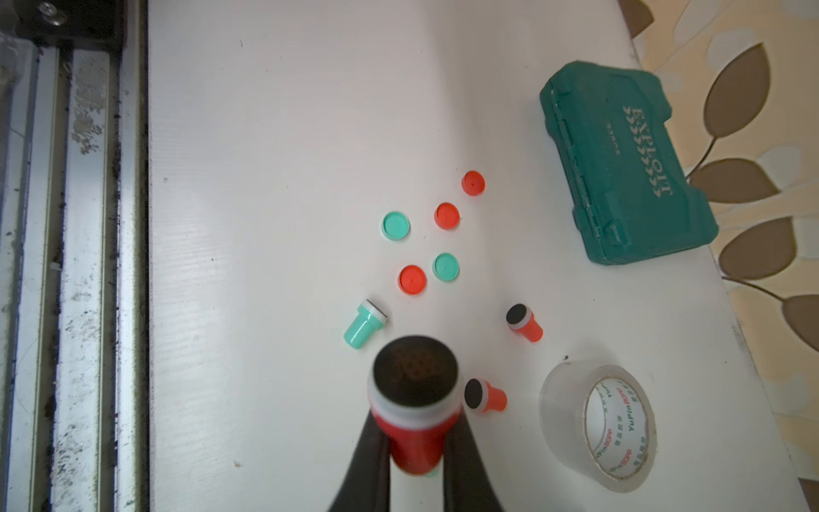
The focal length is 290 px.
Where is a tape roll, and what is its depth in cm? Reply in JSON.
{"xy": [598, 425], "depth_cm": 30.6}
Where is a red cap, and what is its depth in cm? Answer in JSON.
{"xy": [448, 217], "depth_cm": 30.4}
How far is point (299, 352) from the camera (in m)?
0.23
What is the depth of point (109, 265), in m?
0.21
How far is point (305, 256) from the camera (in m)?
0.25
